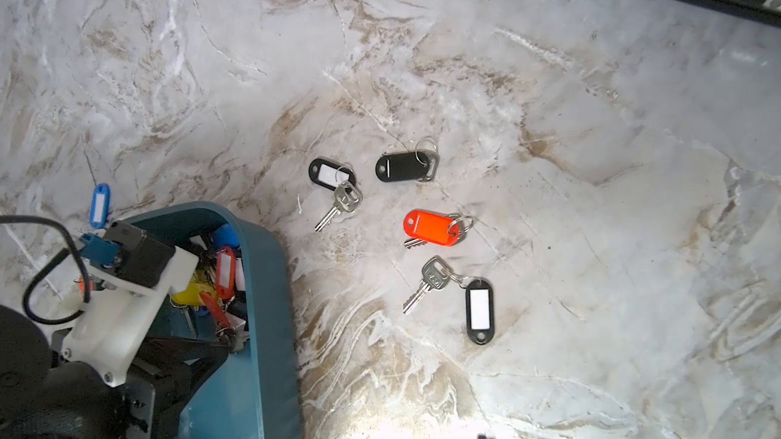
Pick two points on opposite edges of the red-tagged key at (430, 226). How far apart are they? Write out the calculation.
Real span ≈ 4.9 cm
Opposite edges: (404, 221), (460, 233)
Span in pixels = √((460 - 404)² + (233 - 221)²) = 57 px
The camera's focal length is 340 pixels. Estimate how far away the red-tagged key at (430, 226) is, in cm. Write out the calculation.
Distance = focal length · real span / span in pixels = 340 · 4.9 / 57 = 29.2 cm
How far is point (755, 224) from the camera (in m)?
0.227
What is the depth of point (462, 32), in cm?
28.1
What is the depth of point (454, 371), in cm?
27.5
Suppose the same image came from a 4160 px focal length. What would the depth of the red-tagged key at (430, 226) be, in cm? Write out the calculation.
Distance = focal length · real span / span in pixels = 4160 · 4.9 / 57 = 357.6 cm
